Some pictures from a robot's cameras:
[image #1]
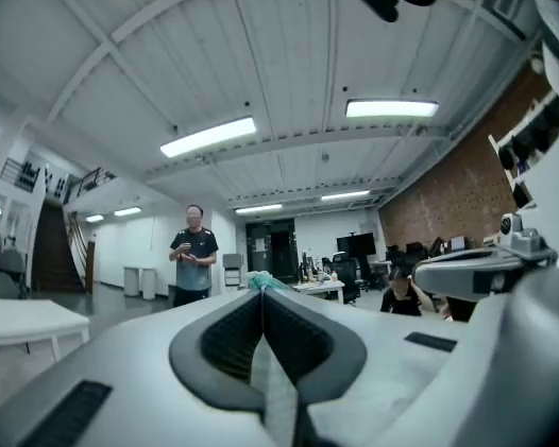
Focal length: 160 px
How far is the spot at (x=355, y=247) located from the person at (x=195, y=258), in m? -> 4.85m
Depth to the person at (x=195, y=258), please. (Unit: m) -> 1.48m
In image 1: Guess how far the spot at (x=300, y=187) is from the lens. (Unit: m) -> 4.17m
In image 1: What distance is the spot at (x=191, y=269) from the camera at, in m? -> 1.53m
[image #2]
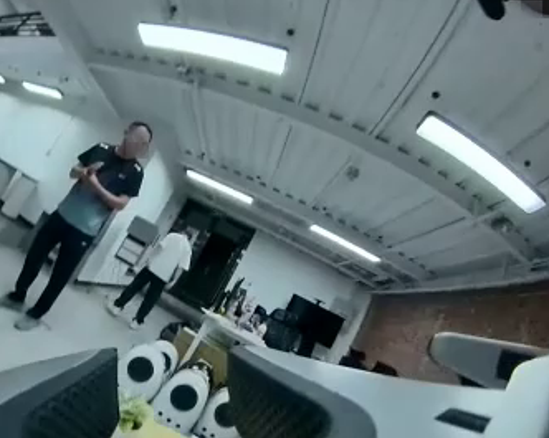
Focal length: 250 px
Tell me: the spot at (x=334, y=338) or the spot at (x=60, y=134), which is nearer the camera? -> the spot at (x=60, y=134)
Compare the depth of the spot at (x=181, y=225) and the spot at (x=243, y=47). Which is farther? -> the spot at (x=181, y=225)
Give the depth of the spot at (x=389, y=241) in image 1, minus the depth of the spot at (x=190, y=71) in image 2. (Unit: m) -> 2.86m
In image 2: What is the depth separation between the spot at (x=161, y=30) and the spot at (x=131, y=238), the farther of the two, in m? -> 1.55m
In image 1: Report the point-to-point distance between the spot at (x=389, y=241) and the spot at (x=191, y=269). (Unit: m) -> 5.71m
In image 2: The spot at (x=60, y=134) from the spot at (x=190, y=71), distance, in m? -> 3.04m
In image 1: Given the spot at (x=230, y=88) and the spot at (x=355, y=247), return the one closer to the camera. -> the spot at (x=230, y=88)
